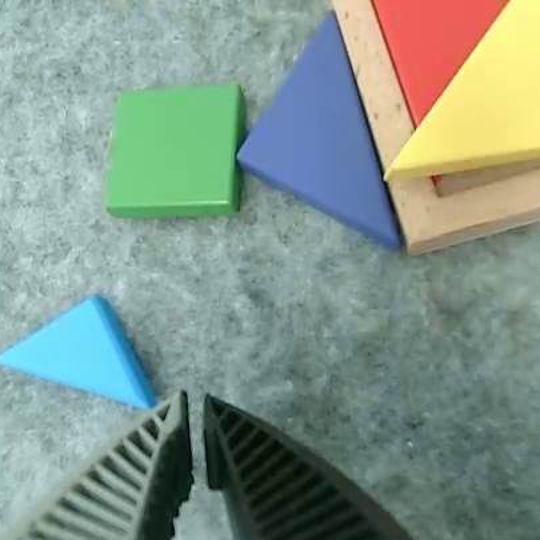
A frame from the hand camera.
Say which is more distant from the camera: the small light-blue triangle at (84, 352) or the tray.
(a) the small light-blue triangle
(b) the tray
a
What does the green square measure across?
(a) 4.0 cm
(b) 2.6 cm
a
Give the 3D distance separating the dark-blue triangle at (324, 140) and the small light-blue triangle at (84, 352).
(a) 8.9 cm
(b) 13.7 cm
a
